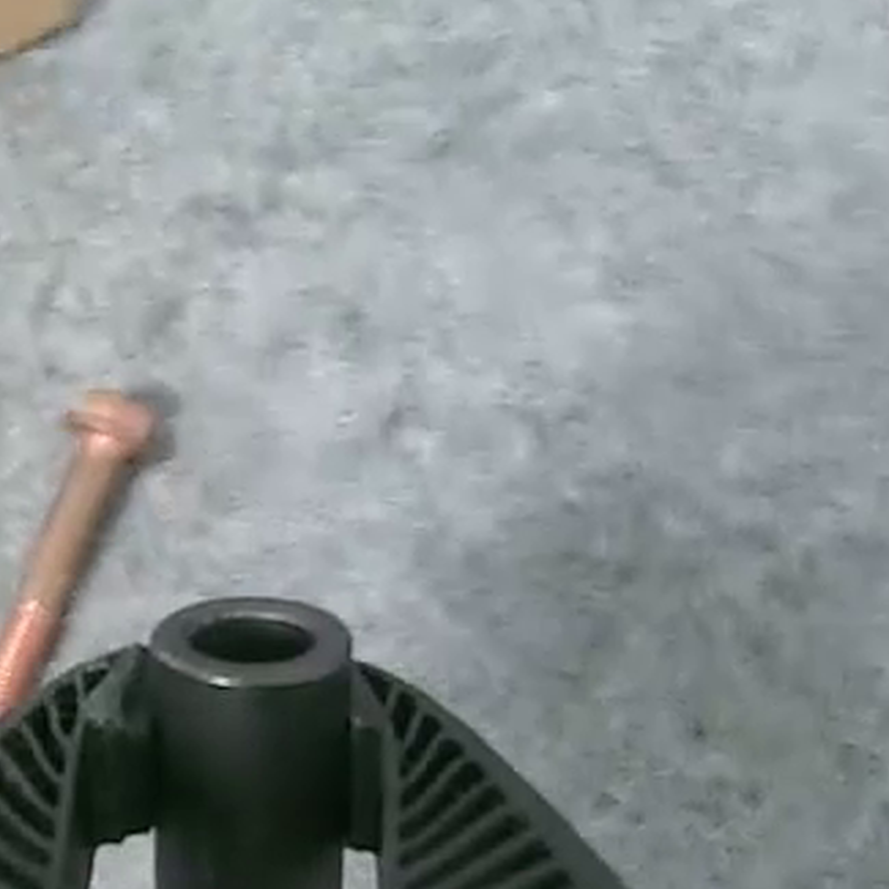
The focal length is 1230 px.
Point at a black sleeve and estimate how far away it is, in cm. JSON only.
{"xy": [247, 789], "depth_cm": 11.4}
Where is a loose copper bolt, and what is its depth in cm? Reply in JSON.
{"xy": [53, 548], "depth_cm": 24.3}
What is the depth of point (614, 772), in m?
0.218
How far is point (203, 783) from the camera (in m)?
0.115
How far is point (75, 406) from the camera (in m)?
0.266
